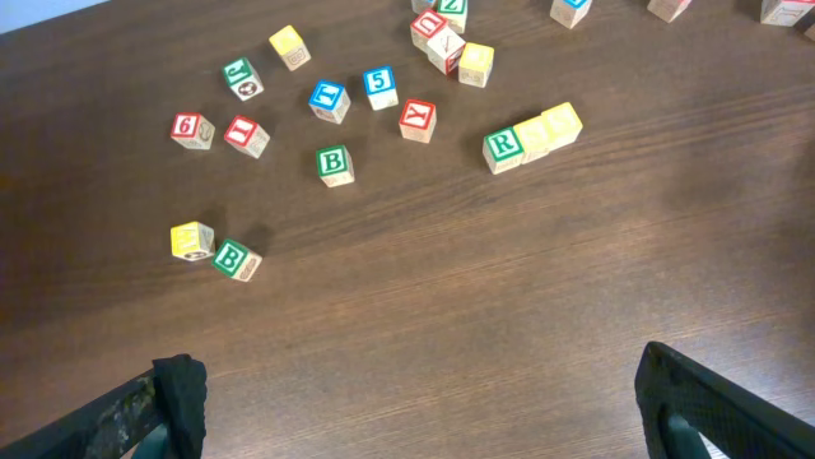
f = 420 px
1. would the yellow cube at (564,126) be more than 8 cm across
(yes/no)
no
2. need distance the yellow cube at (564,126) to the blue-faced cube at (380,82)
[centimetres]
around 19.3 cm
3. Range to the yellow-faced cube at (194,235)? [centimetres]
around 41.6 cm
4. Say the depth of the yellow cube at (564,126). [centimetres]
around 39.7 cm
